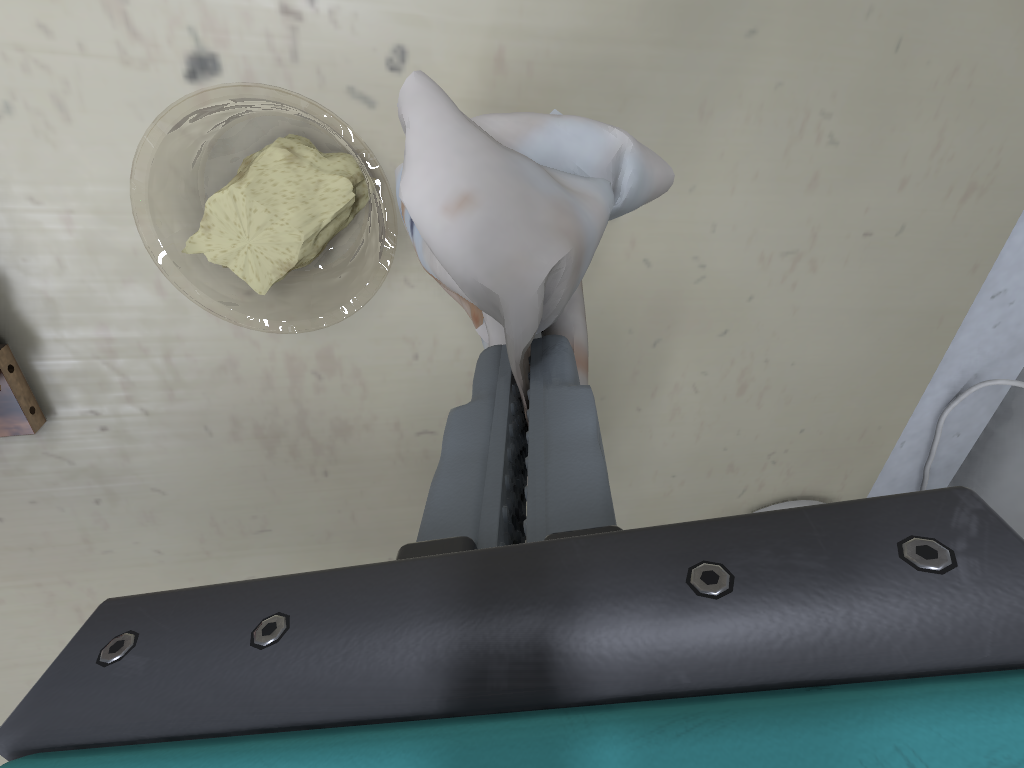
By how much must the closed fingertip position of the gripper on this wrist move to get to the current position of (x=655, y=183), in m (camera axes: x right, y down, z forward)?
(0.046, -0.068, 0.040)

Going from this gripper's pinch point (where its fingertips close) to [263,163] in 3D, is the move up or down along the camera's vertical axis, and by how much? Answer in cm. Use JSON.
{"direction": "up", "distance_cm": 11.8}

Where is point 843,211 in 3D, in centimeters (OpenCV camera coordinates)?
(25.5, -13.3, 41.6)

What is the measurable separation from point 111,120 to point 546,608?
1.200ft

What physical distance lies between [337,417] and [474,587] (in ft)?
1.249

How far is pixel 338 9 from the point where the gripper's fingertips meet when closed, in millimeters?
260

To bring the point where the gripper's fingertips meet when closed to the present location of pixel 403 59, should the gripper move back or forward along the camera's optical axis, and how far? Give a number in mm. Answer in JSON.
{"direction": "forward", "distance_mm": 155}

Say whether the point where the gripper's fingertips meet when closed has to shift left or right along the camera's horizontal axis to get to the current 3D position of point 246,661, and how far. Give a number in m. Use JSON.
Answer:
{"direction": "left", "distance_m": 0.035}

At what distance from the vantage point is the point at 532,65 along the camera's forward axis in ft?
1.057

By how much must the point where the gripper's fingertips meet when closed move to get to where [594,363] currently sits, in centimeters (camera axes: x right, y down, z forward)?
(6.3, -1.3, 29.0)

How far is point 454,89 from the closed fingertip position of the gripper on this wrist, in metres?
0.243

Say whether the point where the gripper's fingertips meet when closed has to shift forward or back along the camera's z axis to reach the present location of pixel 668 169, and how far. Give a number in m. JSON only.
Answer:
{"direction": "forward", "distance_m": 0.048}

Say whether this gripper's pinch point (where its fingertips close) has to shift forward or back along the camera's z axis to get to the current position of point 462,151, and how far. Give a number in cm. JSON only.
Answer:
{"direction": "back", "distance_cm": 2.6}

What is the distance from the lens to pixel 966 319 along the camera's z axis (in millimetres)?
508

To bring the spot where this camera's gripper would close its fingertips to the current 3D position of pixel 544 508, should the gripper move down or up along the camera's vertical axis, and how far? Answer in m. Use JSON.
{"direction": "down", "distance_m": 0.024}

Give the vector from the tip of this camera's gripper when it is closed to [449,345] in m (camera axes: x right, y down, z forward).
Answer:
(-0.052, -0.025, 0.254)

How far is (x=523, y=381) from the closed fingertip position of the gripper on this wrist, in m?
0.026

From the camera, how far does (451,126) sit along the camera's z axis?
128mm

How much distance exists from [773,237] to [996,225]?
0.209 meters

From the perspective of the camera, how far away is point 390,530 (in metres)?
0.492
